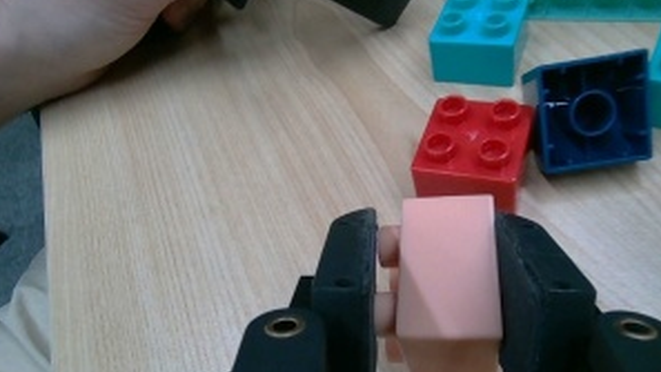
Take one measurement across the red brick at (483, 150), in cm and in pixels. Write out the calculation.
Physical size ≈ 3.1 cm
Endpoints: (421, 139), (524, 158)
Apparent size = √((524 − 421)² + (158 − 139)²) = 105 px
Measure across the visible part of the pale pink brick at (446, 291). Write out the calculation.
Physical size ≈ 2.0 cm
Endpoints: (397, 291), (499, 291)
Apparent size = 499 − 397 = 102 px
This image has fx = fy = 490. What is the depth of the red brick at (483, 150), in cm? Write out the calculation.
Distance = focal length × physical size ÷ apparent size = 490 × 3.1 ÷ 105 = 14.5 cm
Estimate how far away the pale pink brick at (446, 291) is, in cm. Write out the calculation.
Distance = focal length × physical size ÷ apparent size = 490 × 2.0 ÷ 102 = 9.6 cm
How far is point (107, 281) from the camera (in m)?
0.168
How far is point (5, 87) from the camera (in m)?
0.215
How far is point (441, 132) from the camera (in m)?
0.145
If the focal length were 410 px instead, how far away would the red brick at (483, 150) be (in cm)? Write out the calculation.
Distance = focal length × physical size ÷ apparent size = 410 × 3.1 ÷ 105 = 12.1 cm
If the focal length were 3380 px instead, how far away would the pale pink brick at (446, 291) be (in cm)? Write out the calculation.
Distance = focal length × physical size ÷ apparent size = 3380 × 2.0 ÷ 102 = 66.3 cm
